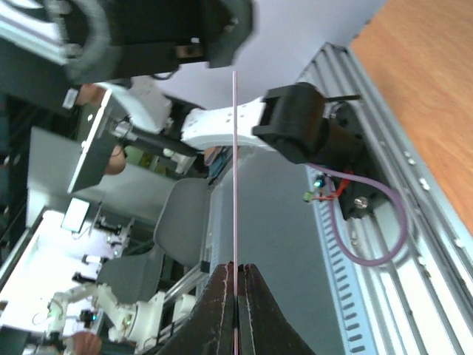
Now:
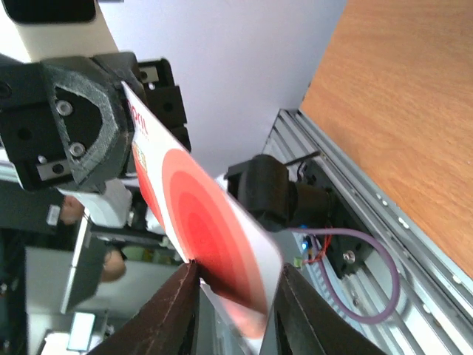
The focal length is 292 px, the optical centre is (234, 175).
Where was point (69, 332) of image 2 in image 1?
[64, 213]
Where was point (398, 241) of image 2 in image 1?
[414, 199]
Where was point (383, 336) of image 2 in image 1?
[373, 277]
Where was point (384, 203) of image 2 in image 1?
[411, 161]
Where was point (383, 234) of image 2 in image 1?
[402, 190]
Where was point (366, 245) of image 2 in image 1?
[381, 196]
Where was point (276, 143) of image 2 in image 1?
[313, 77]
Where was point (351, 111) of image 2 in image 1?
[408, 60]
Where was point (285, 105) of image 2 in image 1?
[333, 39]
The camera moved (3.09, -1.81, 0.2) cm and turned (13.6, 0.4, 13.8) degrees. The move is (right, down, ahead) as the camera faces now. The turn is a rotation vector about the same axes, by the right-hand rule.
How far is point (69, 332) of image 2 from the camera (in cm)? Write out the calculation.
Same point in image 1: (64, 213)
Lens distortion: small
With the camera's turn undone = (64, 213) rotated by (-13.6, -0.4, -13.8) degrees = (71, 331)
Shift in x = 71 - 69 = 2 px, too small to triangulate
Estimated depth ~ 310.3 cm
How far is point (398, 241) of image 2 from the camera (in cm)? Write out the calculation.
Same point in image 1: (414, 199)
Lens distortion: small
With the camera's turn undone = (414, 199) rotated by (-13.6, -0.4, -13.8) degrees = (426, 225)
Shift in x = 426 - 398 = 28 px
Pixels from centre = 426 - 234 = 192 px
Depth = (focal length * move right - pixels from centre * move ahead) / shift = (292 * 3.09 - 192 * 0.2) / 28 = (902.28 - 38.4) / 28 = 863.88 / 28 = 30.9 cm
